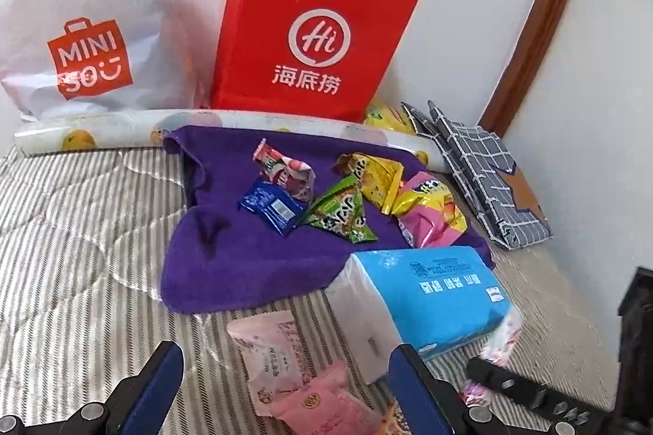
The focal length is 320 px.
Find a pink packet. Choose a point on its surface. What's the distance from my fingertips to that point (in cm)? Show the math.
Where the fingertips would meet: at (286, 346), depth ≈ 13.1 cm
Pink packet: at (269, 344), depth ≈ 20.6 cm
Ahead = object depth - fingertip depth = 20.6 - 13.1 = 7.5 cm
Right of the fingertips ≈ -1.1 cm
Down from the fingertips ≈ 1.8 cm
Straight-line distance = sqrt(ahead^2 + right^2 + down^2) = sqrt(7.5^2 + (-1.1)^2 + 1.8^2) = 7.8 cm
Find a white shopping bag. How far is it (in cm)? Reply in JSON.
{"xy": [85, 30], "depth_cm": 22.1}
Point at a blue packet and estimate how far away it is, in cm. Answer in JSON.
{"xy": [269, 201], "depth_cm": 29.8}
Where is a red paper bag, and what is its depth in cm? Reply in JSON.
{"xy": [313, 26], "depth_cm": 32.9}
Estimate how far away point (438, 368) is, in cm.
24.7
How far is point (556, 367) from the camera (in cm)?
28.7
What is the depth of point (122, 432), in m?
0.06
